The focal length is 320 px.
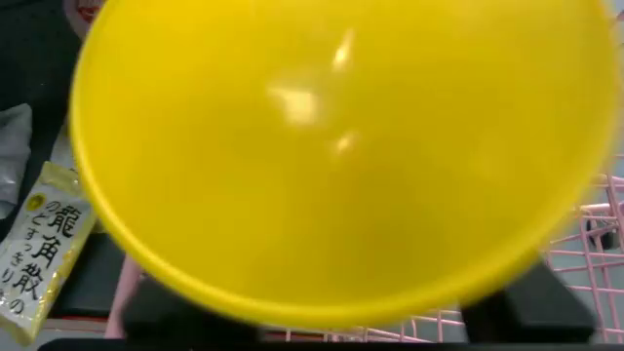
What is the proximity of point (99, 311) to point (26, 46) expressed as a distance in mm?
316

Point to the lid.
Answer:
[340, 146]

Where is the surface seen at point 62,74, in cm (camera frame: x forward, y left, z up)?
(41.4, 31.9, 13.2)

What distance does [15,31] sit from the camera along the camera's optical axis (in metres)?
0.349

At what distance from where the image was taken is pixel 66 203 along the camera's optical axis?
0.406m

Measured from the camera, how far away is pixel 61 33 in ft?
1.137

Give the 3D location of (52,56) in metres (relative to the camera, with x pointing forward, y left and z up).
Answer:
(0.382, 0.307, 0.144)

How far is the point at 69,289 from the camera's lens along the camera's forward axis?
38.6 centimetres

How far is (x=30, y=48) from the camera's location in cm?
37.2

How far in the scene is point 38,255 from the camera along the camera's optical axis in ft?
1.264

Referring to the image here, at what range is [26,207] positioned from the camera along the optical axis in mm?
417

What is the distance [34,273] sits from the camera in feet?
1.234
